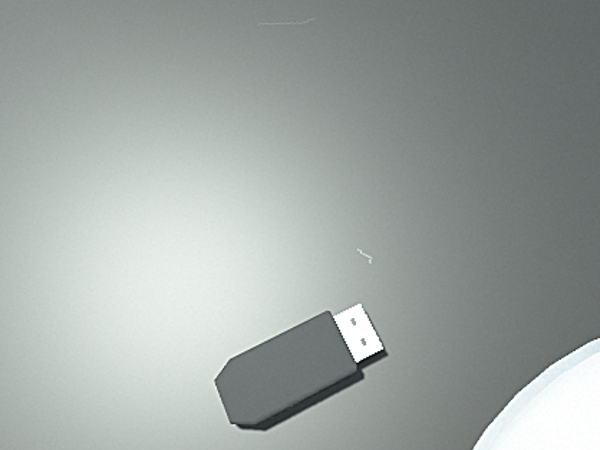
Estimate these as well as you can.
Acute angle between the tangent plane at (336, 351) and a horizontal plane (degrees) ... 0
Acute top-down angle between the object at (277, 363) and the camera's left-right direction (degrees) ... 25
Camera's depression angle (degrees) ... 70
